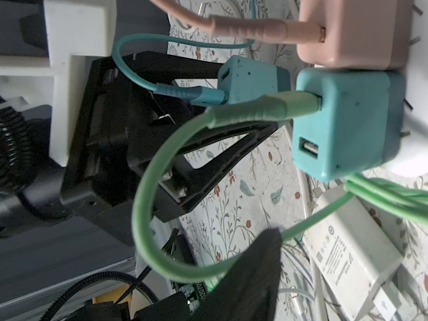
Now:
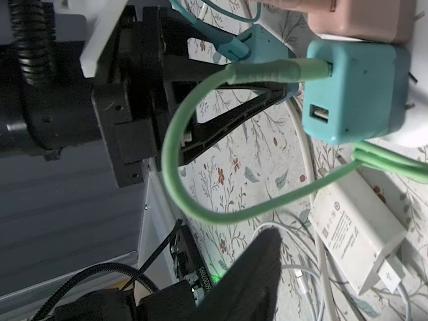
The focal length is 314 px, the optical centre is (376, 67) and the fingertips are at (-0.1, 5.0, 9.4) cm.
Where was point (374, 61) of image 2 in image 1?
[366, 92]
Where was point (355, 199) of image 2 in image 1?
[349, 224]
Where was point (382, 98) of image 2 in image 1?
[376, 129]
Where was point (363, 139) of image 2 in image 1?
[356, 172]
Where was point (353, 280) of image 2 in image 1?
[348, 307]
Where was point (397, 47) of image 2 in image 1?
[391, 73]
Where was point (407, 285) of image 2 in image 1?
[403, 314]
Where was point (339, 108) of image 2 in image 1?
[329, 143]
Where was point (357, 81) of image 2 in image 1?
[348, 114]
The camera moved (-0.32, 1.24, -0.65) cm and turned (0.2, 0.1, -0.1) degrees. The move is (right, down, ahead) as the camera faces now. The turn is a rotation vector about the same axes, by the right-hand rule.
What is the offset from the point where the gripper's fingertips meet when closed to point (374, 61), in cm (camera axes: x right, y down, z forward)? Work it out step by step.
In image 1: (366, 92)
Lens distortion: small
With the camera's turn undone = (366, 92) rotated by (-0.2, -0.1, 0.1) degrees = (365, 93)
Shift in y = 93 − 61 = 32 px
Pixels from centre = 93 − 67 = 26 px
Depth = (focal length × move down − pixels from centre × move ahead) ÷ shift = (314 × 1.24 − 26 × (-0.65)) ÷ 32 = (389.36 − (-16.9)) ÷ 32 = 406.26 ÷ 32 = 12.7 cm
Right of the camera = (x − centre x) × depth ÷ focal length = (374 − 376) × 12.7 ÷ 314 = -0.1 cm
Down from the camera = (y − centre y) × depth ÷ focal length = (61 − 67) × 12.7 ÷ 314 = -0.2 cm
From the fingertips = (right, down, depth) − fingertips = (-0.1, -0.2, 12.7) − (-0.1, 5.0, 9.4) = (0.0, -5.2, 3.3) cm
Between the fingers? no
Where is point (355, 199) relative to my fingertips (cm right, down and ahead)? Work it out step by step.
In image 1: (349, 224)
Lens distortion: small
With the camera's turn undone = (349, 224) rotated by (-0.2, -0.1, 0.1) degrees = (348, 225)
Shift in y = 225 − 199 = 26 px
Pixels from centre = 225 − 67 = 158 px
Depth = (focal length × move down − pixels from centre × move ahead) ÷ shift = (314 × 1.24 − 158 × (-0.65)) ÷ 26 = (389.36 − (-102.7)) ÷ 26 = 492.06 ÷ 26 = 18.9 cm
Right of the camera ≈ -1.2 cm
Down from the camera ≈ 7.5 cm
From the fingertips = (right, down, depth) − fingertips = (-1.2, 7.5, 18.9) − (-0.1, 5.0, 9.4) = (-1.1, 2.5, 9.5) cm
Between the fingers? no
